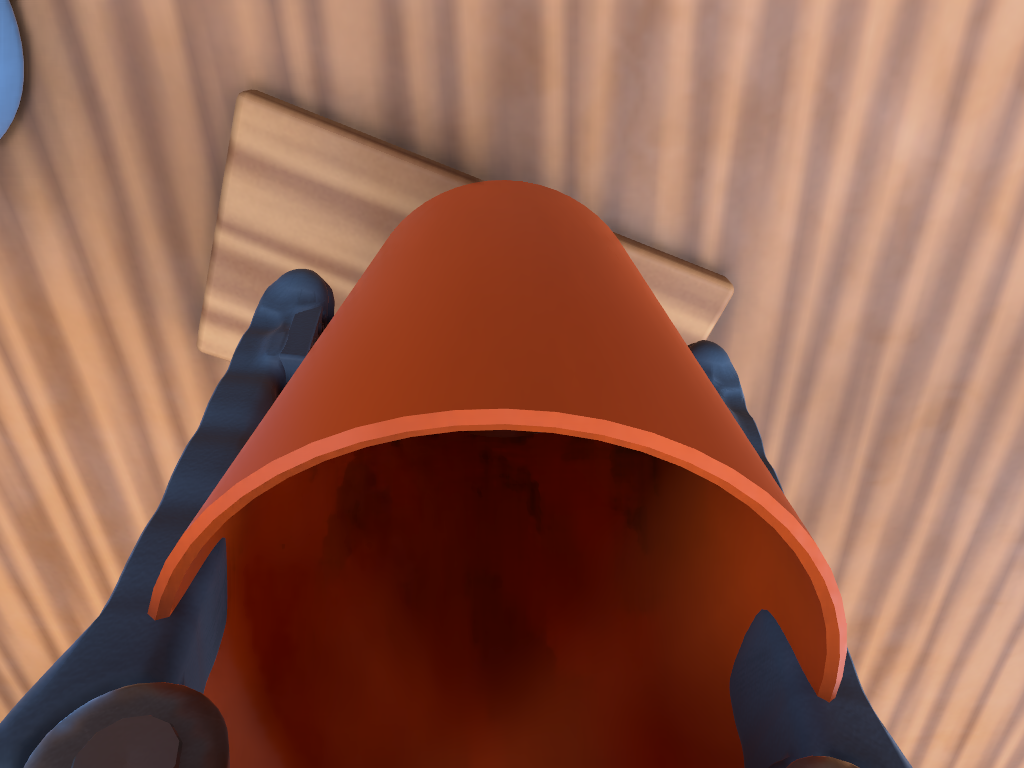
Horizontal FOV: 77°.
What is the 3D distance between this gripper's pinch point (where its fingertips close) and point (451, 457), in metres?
0.039

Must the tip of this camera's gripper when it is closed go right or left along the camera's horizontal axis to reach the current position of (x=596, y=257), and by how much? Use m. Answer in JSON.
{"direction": "right", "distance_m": 0.020}

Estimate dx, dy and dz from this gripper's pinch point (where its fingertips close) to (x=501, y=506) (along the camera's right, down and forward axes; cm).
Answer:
(0.0, 4.1, 0.6)

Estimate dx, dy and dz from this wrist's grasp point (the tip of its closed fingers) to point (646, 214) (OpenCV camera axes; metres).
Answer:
(0.062, -0.068, 0.103)

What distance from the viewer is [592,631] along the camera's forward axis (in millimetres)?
141

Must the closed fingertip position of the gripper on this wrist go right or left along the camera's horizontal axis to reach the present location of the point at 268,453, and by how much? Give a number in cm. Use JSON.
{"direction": "left", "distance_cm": 2.4}

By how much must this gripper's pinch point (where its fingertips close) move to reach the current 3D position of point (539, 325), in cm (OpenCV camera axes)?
(0.7, -0.1, -9.2)

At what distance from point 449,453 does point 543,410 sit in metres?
0.137

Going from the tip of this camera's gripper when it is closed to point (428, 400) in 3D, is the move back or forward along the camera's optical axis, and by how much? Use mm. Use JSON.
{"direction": "back", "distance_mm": 110}

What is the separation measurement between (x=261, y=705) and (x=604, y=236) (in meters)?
0.120

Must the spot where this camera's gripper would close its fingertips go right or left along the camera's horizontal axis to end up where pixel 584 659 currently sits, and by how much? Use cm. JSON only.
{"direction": "right", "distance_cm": 1.8}

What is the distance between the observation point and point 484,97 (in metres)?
0.258

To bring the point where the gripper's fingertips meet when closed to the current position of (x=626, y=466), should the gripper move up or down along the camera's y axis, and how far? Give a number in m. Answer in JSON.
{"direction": "down", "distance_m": 0.028}

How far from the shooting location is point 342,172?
0.258 meters

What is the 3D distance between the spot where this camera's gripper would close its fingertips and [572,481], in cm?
4.1

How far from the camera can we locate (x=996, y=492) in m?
0.350

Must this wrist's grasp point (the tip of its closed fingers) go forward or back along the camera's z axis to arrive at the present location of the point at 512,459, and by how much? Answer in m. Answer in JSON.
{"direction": "forward", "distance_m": 0.025}

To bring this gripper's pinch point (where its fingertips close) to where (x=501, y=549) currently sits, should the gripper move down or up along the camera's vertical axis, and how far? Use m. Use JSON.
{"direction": "down", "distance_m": 0.050}

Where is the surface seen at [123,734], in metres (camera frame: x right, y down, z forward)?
(-0.038, 0.035, 0.063)

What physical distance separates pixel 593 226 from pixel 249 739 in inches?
4.96
